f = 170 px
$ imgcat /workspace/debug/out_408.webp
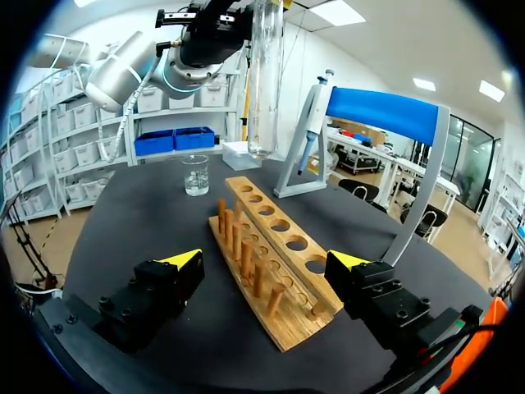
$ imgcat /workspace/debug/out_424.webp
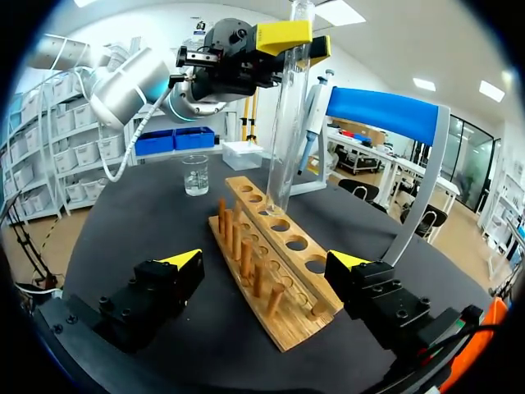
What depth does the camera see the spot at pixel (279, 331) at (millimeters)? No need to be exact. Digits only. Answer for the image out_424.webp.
130
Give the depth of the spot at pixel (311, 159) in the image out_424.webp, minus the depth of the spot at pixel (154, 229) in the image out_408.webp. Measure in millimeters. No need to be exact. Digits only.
2010
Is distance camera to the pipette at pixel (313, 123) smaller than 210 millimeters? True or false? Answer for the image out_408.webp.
false
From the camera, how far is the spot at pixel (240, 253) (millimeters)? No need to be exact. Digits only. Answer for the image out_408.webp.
210
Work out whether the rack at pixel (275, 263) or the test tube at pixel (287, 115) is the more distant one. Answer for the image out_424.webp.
rack
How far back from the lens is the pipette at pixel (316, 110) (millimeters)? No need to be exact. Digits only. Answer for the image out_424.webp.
291
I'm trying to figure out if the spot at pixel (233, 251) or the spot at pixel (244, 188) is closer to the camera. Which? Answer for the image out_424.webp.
spot at pixel (233, 251)
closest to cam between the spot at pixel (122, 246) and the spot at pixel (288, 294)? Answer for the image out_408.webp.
spot at pixel (288, 294)
